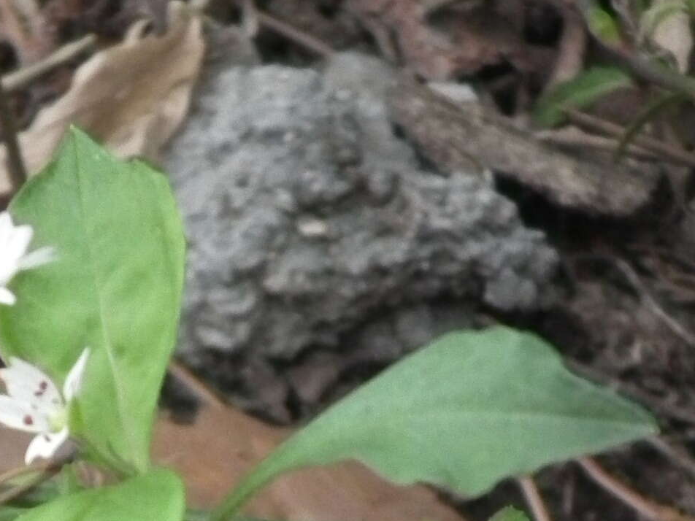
[INFO] larger camera distance the gray rock at 332,226 or the green leaf at 461,419: The gray rock
[INFO] depth to point 168,65: 33.8 cm
[INFO] point 496,91 range from camera: 33.9 cm
[INFO] point 110,290 range from camera: 21.5 cm
